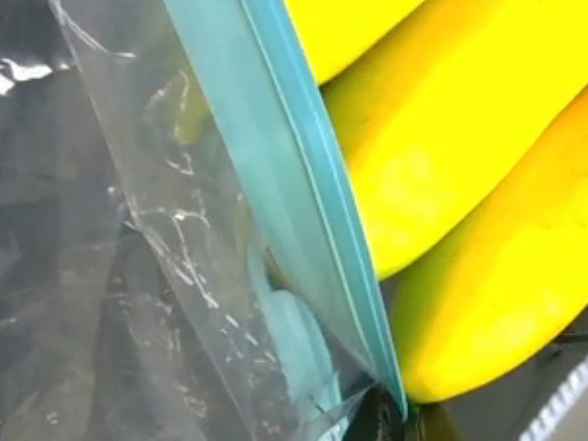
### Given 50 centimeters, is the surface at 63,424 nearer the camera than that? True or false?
true

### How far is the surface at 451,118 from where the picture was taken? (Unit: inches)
about 6.0 inches

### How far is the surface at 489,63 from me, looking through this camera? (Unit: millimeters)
about 150 millimeters

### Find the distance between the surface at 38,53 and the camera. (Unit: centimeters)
about 27.6 centimeters

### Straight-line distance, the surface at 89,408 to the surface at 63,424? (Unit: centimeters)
about 1.1 centimeters

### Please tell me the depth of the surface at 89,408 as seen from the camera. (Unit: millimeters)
about 297 millimeters

